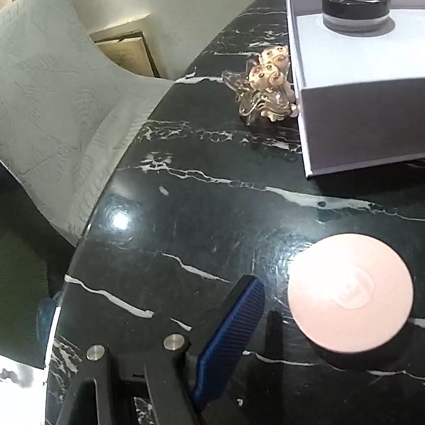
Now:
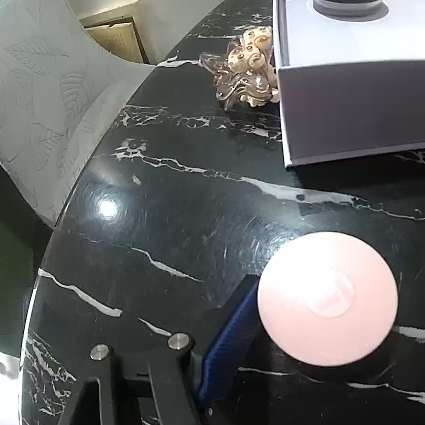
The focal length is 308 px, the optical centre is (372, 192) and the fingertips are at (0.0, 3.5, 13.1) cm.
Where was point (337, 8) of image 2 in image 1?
[346, 25]
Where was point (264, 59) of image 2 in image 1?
[282, 77]
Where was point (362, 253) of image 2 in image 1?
[379, 252]
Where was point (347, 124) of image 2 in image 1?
[363, 137]
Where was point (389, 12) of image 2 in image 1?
[395, 26]
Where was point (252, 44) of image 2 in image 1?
[271, 63]
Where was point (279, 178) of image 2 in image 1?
[301, 187]
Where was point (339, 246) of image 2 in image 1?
[358, 246]
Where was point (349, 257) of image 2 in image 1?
[368, 255]
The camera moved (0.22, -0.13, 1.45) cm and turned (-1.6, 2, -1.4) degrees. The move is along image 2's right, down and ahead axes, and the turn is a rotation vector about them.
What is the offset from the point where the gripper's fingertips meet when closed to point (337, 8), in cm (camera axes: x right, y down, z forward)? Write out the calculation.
Same point in image 1: (346, 25)
Lens distortion: too large to triangulate
Depth by eye ~ 22.9 cm
Right of the camera ~ -3.0 cm
Down from the camera ~ -15.7 cm
From the fingertips = (right, down, depth) - fingertips = (-3.0, -15.7, 22.9) - (0.0, 3.5, 13.1) = (-3.0, -19.2, 9.8) cm
Between the fingers? no
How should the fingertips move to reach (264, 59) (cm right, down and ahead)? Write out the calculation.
Same point in image 1: (282, 77)
Lens distortion: too large to triangulate
Depth by eye ~ 14.6 cm
Right of the camera ~ -5.8 cm
Down from the camera ~ -7.1 cm
From the fingertips = (right, down, depth) - fingertips = (-5.8, -7.1, 14.6) - (0.0, 3.5, 13.1) = (-5.8, -10.6, 1.5) cm
Between the fingers? no
